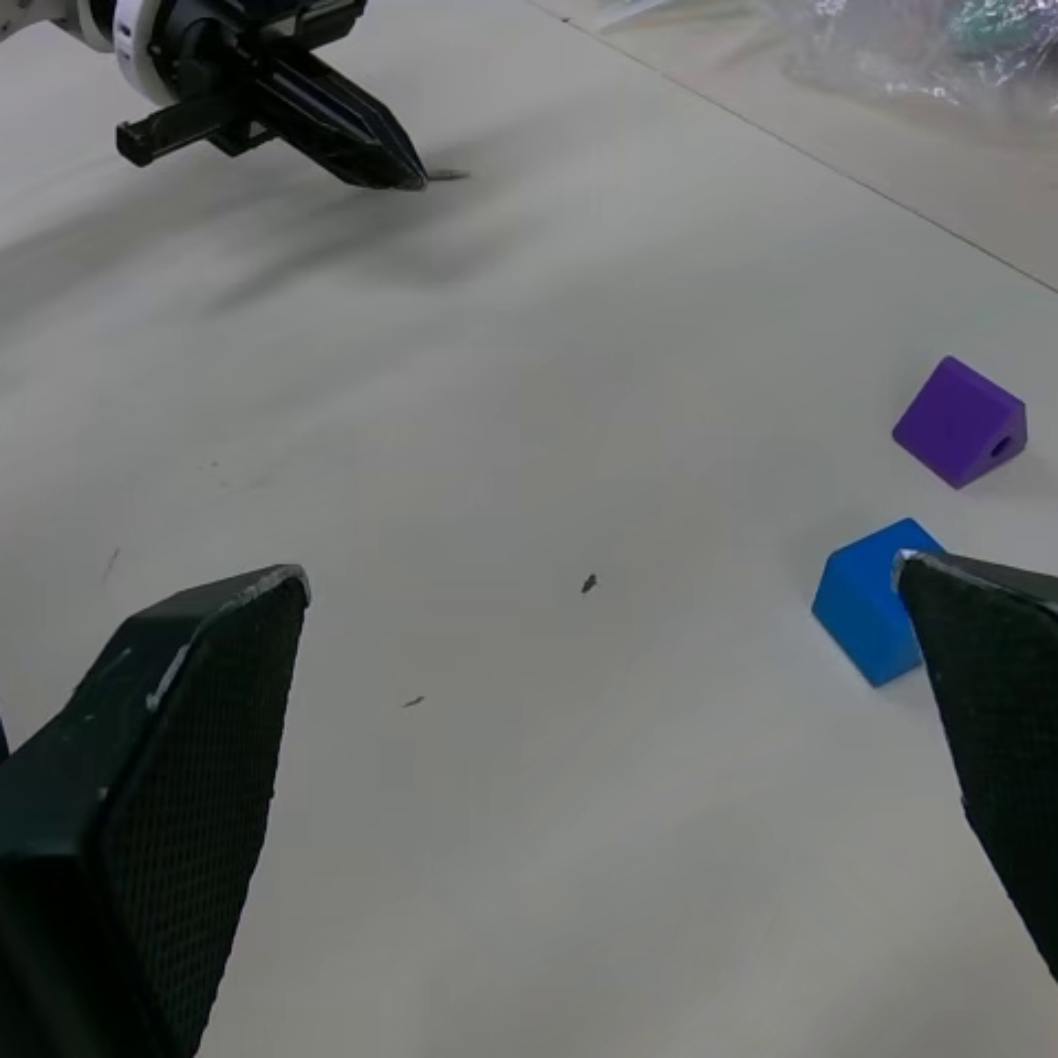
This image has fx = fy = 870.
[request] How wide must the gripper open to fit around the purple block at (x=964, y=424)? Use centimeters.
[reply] I'd say 3.5 cm.
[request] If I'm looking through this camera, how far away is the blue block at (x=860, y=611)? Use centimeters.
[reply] It's roughly 22.8 cm from the lens.
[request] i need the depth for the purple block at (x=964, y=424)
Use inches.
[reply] Roughly 10.7 in.
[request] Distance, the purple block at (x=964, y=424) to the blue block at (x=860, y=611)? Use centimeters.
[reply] 8.7 cm or so.
